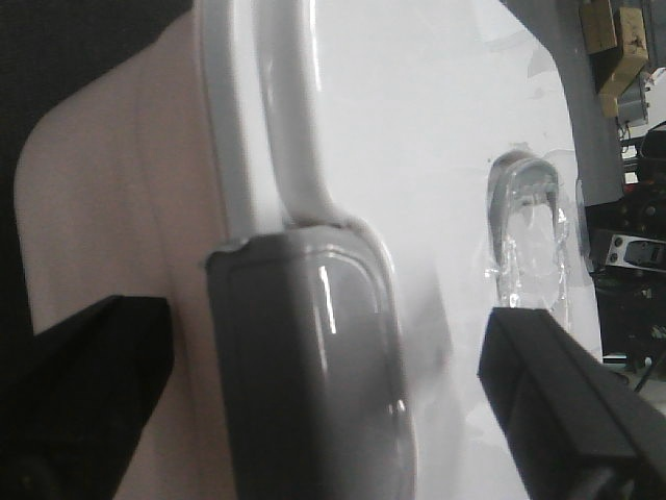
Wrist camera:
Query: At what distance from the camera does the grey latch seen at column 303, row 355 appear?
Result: 7.9 cm
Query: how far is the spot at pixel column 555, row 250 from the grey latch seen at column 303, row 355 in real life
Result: 16.8 cm
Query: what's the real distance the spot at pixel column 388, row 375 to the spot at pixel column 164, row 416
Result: 4.9 cm
